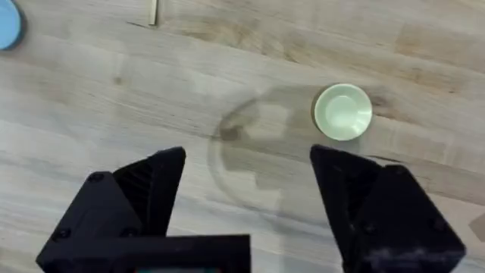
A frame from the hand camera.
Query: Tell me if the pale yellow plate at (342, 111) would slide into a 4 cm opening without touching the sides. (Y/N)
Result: N
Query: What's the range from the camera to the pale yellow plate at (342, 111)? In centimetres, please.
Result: Looks like 39 cm.
